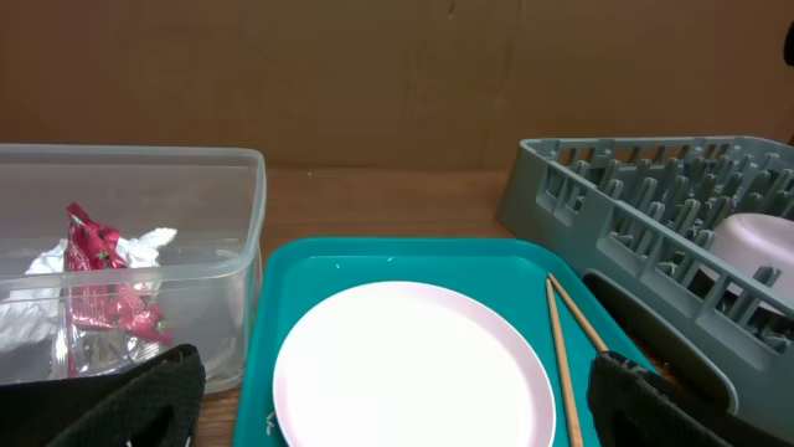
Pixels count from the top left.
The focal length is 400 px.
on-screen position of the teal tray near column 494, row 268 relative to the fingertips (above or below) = above
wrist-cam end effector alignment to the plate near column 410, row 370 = 0.9 centimeters right; 15.1 centimeters down
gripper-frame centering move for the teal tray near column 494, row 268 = 10.0 centimeters right; 15.5 centimeters down
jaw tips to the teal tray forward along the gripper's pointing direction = 28.9 centimeters
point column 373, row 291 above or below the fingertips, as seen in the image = above
